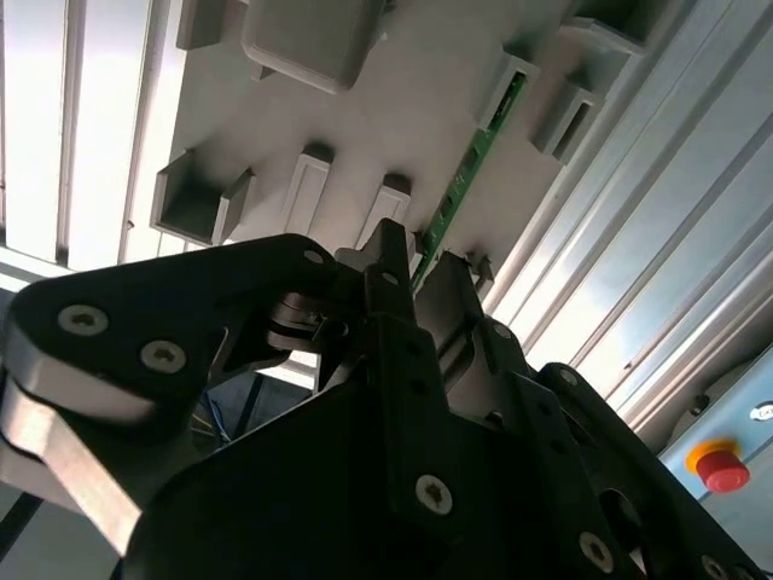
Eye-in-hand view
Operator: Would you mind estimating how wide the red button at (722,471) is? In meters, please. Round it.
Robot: 0.03m
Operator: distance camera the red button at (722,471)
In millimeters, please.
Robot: 316mm
